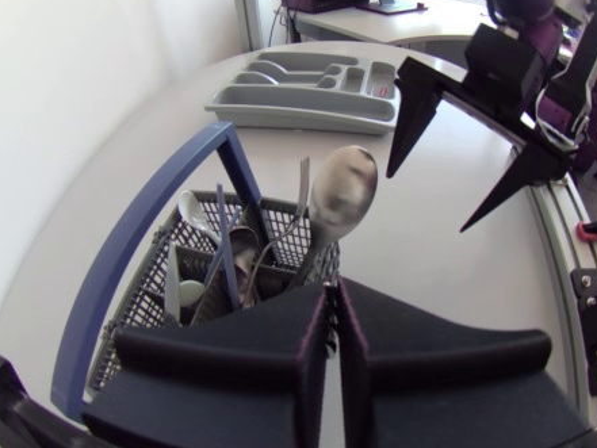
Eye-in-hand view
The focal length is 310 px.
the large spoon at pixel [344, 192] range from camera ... 19.1 cm
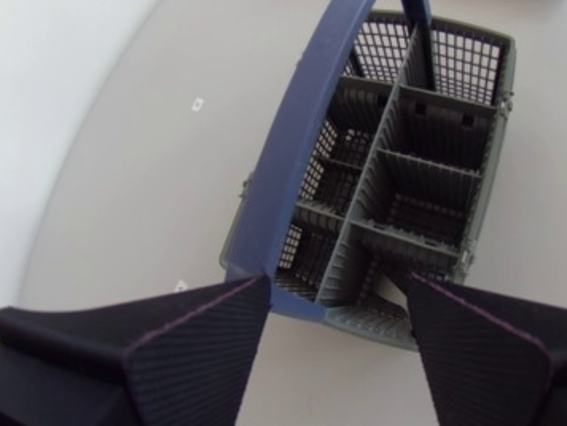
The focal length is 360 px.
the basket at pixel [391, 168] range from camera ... 24.5 cm
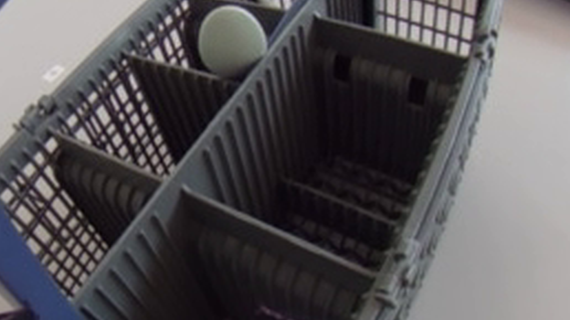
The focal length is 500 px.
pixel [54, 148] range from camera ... 19.1 cm
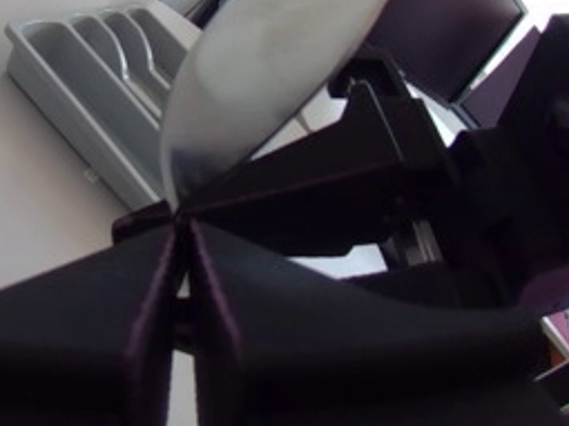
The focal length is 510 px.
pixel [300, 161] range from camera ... 13.2 cm
